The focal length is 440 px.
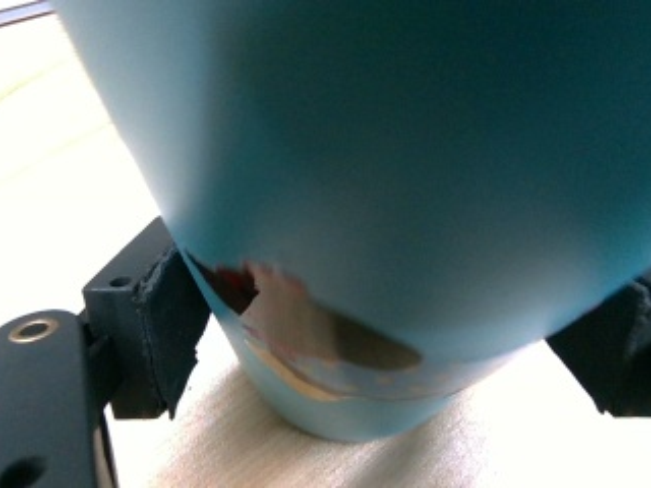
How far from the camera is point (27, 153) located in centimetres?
15.4

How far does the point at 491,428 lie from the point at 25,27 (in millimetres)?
237

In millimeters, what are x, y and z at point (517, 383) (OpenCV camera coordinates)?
(53, 39, 121)

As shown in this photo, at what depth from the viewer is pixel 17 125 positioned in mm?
161

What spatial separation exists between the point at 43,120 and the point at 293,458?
0.147m

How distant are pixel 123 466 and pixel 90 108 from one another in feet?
0.423

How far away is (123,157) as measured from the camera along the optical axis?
15.6 centimetres

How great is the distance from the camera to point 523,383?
4.75 inches

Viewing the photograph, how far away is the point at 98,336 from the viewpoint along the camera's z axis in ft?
0.240

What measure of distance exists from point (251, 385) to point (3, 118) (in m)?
0.135

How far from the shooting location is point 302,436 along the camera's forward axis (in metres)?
0.110

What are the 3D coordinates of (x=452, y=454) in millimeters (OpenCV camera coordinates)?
(32, 53, 109)

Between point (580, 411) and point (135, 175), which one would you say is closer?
point (580, 411)

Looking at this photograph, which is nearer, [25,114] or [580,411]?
[580,411]

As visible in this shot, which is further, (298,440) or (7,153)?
(7,153)

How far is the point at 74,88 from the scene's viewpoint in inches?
6.85

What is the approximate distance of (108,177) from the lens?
151 mm
